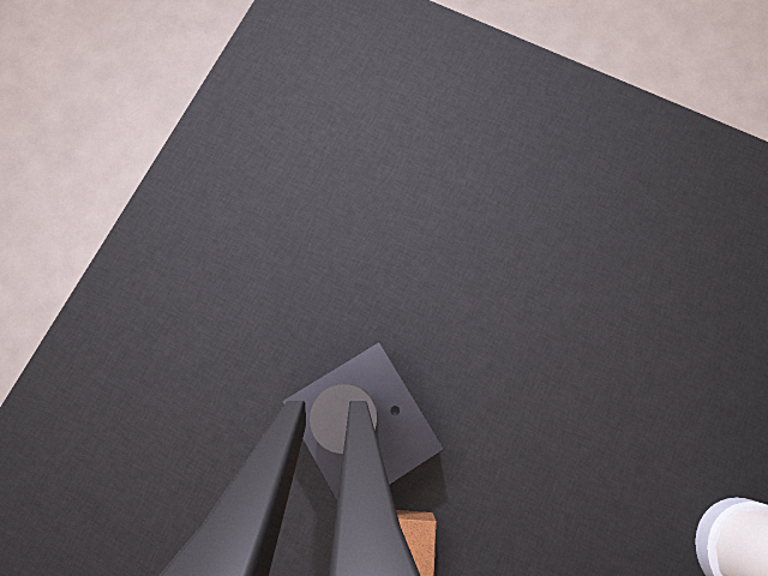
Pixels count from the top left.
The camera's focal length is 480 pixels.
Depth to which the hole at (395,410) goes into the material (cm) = 0.7 cm
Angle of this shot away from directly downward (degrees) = 11 deg
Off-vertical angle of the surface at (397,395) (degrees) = 90 deg
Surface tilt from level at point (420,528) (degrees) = 0 deg
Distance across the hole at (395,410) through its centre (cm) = 0.8 cm
